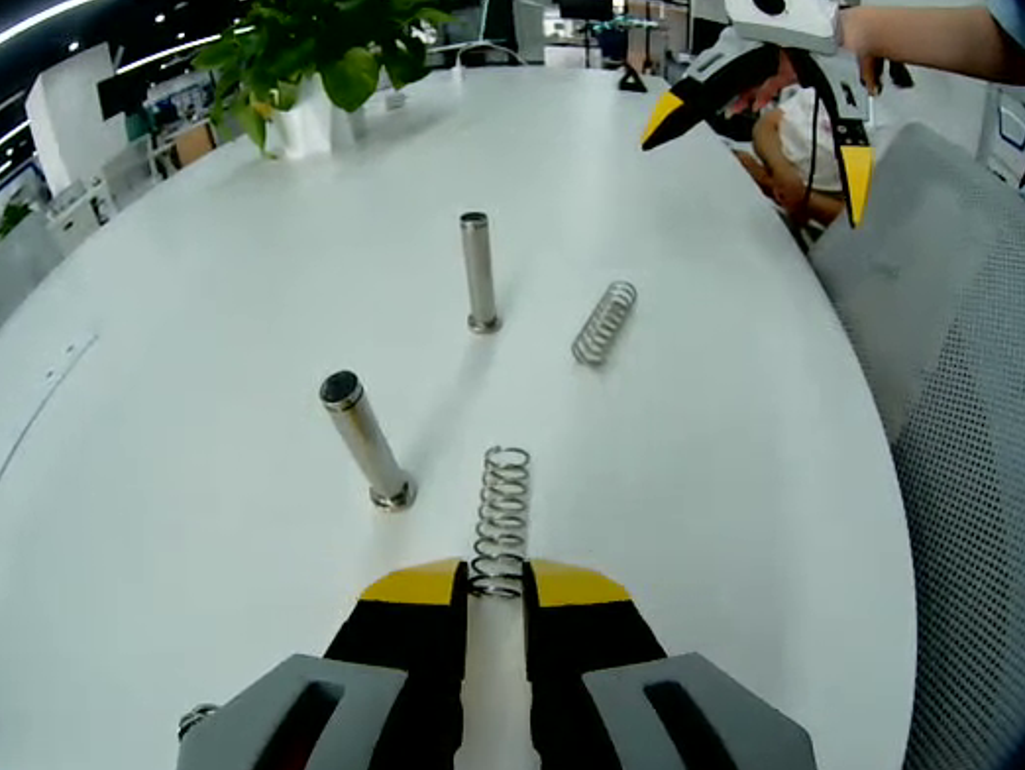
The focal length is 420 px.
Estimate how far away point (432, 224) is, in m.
0.29
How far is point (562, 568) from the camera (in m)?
0.10
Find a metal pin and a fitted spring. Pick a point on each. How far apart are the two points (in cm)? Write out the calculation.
Metal pin: pixel (342, 395), depth ≈ 10.0 cm
Fitted spring: pixel (499, 547), depth ≈ 12.7 cm
Offset across the image ≈ 6.4 cm
Depth offset = 12.7 - 10.0 = 2.7 cm
Total distance = sqrt(offset across the image^2 + depth offset^2) = sqrt(6.4^2 + 2.7^2) = 6.9 cm
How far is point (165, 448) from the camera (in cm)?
16.3
